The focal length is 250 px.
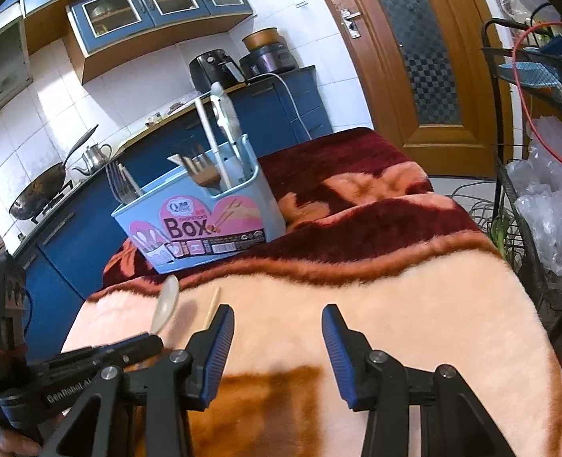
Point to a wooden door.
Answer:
(414,51)

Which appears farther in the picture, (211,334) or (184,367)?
(211,334)

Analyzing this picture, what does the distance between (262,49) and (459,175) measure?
1.348m

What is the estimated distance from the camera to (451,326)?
0.113 metres

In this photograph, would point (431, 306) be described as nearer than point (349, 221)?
Yes

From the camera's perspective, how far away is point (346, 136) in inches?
17.76

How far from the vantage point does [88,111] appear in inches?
34.12

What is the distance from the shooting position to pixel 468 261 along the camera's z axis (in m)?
0.140

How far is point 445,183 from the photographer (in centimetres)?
115.0

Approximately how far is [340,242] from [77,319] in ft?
1.499

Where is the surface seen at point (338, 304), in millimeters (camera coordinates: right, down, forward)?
(41, 53, 164)

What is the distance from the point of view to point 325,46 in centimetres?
114.3

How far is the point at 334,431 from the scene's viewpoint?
93mm

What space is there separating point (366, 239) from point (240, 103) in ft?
3.283

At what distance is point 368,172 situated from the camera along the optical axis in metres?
0.295

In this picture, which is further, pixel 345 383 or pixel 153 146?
pixel 153 146

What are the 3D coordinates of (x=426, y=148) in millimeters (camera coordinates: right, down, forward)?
(806, -461, 1131)

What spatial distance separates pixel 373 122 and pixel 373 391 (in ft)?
4.840
